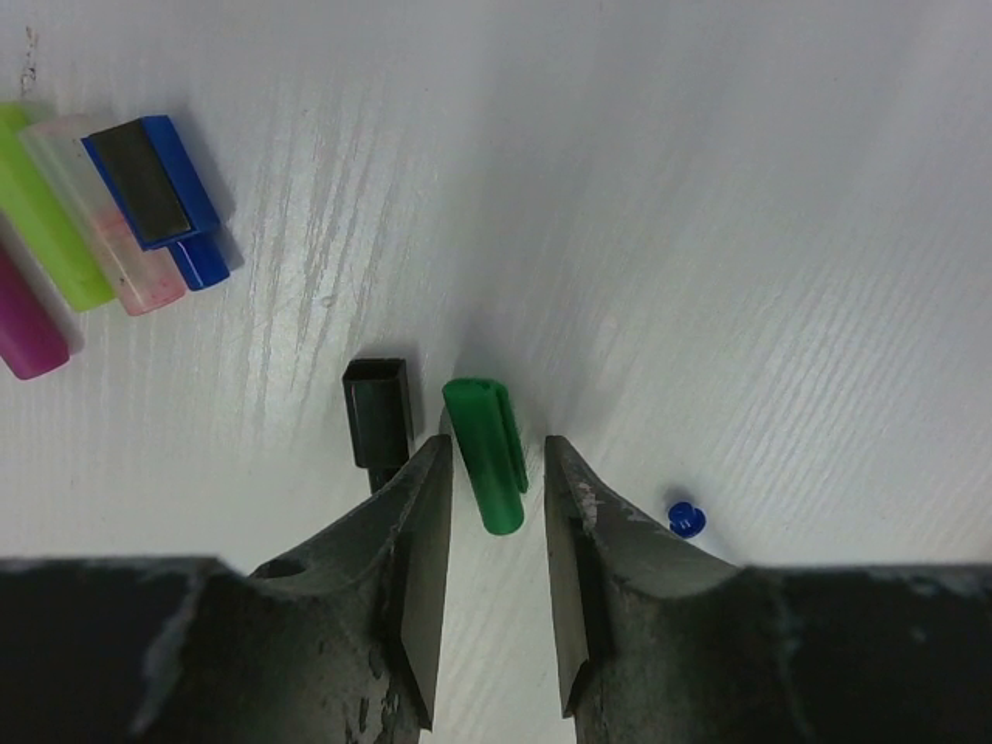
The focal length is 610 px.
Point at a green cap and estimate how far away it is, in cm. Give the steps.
Pixel: (484, 450)
Edges: (463, 461), (522, 445)
Apparent span = sqrt((522 - 463)**2 + (461 - 445)**2) = 61 px
Actual span ~ 1.5 cm
Depth = focal length * actual span / apparent span = 610 * 1.5 / 61 = 15.0 cm
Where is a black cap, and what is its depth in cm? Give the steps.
Pixel: (380, 409)
Edges: (349, 427), (411, 420)
Apparent span = sqrt((411 - 349)**2 + (427 - 420)**2) = 62 px
Actual span ~ 1.4 cm
Depth = focal length * actual span / apparent span = 610 * 1.4 / 62 = 13.8 cm
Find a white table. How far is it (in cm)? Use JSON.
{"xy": [744, 233], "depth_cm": 13.0}
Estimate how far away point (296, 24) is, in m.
0.112
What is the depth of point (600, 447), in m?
0.152
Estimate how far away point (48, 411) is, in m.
0.145
